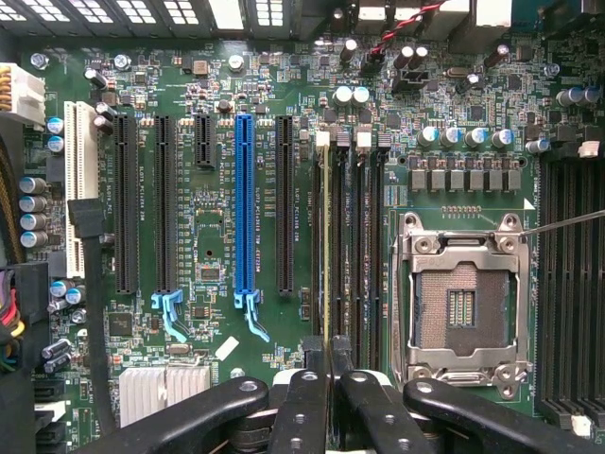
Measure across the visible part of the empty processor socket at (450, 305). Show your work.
Physical size ~ 7.2 cm
Edge pixels: (400, 305), (527, 305)
Size in pixels = 527 - 400 = 127 px
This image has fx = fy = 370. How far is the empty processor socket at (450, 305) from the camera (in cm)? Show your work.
Depth = focal length * physical size / size in pixels = 370 * 7.2 / 127 = 21.0 cm
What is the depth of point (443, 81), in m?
0.200
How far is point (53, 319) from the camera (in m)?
0.194
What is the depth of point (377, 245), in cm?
19.9
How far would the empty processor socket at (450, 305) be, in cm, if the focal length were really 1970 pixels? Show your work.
Depth = focal length * physical size / size in pixels = 1970 * 7.2 / 127 = 111.7 cm
